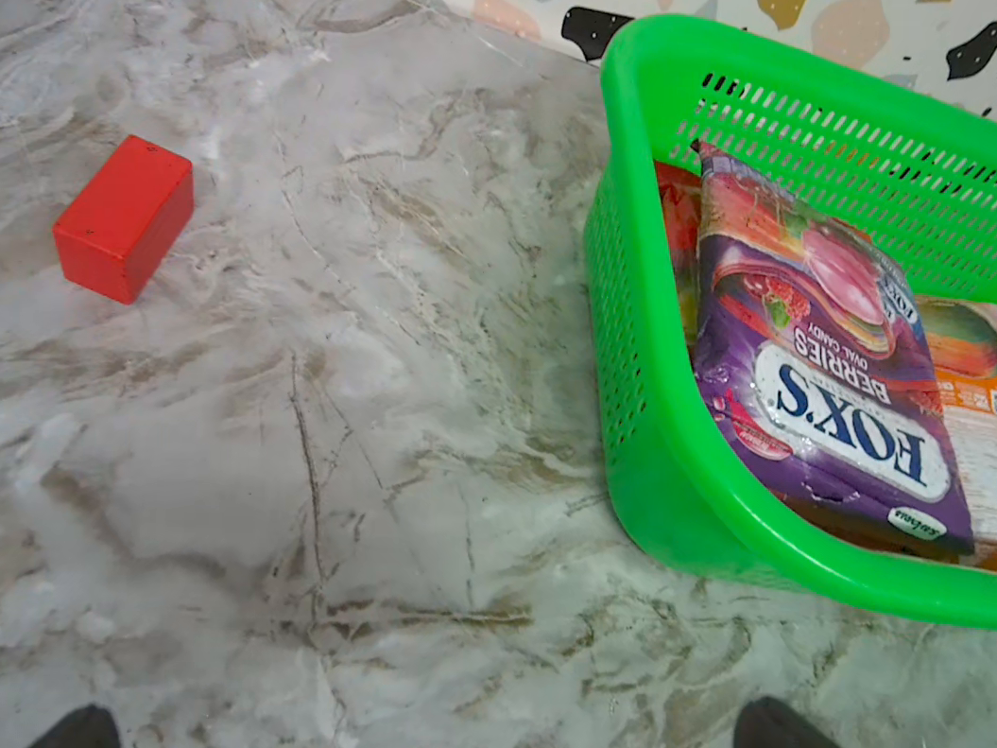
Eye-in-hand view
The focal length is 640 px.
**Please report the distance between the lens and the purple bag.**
about 24.4 centimetres

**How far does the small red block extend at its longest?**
about 6.1 centimetres

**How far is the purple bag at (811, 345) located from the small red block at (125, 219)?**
about 26.6 centimetres

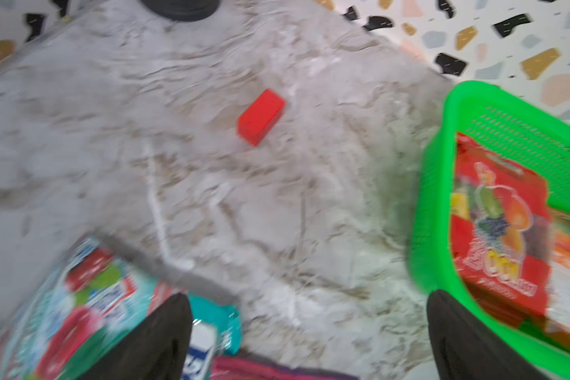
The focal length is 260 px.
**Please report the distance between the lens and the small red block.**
about 29.1 centimetres

